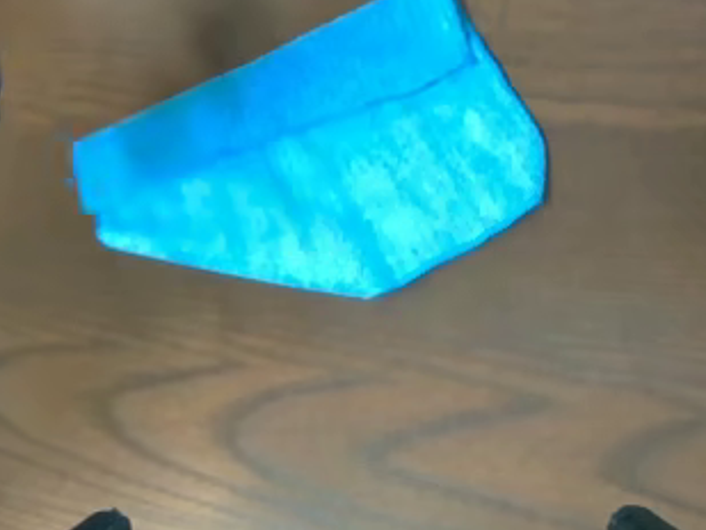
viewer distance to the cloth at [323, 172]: 51 cm
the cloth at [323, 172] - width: 27 cm
